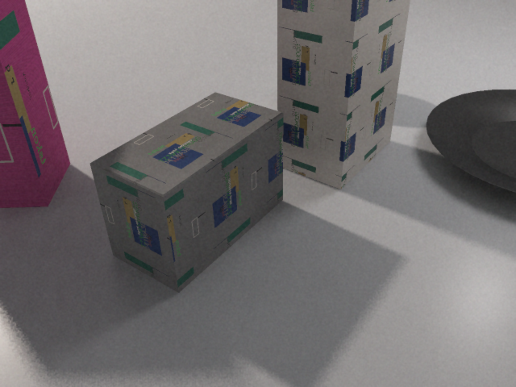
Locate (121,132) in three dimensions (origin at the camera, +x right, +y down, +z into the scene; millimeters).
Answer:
(-133, -59, 508)

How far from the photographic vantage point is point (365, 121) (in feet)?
1.363

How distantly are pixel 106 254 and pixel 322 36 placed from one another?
21.4 centimetres

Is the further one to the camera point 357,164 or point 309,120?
point 357,164

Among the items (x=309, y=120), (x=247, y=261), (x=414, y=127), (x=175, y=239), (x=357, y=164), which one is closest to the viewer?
(x=175, y=239)

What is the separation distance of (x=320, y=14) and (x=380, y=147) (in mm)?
153

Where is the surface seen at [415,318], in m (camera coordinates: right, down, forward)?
(0.095, 0.075, 0.313)

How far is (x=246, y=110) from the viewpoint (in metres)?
0.371

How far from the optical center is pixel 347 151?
40.5 centimetres

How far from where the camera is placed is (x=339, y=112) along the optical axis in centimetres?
38.5

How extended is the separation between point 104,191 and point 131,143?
35 mm

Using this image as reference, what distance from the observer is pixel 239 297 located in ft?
1.085

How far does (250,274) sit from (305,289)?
0.126 ft

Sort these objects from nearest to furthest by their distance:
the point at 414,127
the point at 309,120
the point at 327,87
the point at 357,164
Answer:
the point at 327,87
the point at 309,120
the point at 357,164
the point at 414,127

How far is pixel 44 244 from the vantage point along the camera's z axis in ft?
1.235

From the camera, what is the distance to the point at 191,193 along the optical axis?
31.0 cm

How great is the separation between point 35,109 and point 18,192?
66 millimetres

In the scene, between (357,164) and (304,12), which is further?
(357,164)

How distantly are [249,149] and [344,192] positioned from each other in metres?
0.108

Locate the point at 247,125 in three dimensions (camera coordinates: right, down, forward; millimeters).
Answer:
(-7, -46, 352)

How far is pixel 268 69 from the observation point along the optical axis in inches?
24.61

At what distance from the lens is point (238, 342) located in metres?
0.302
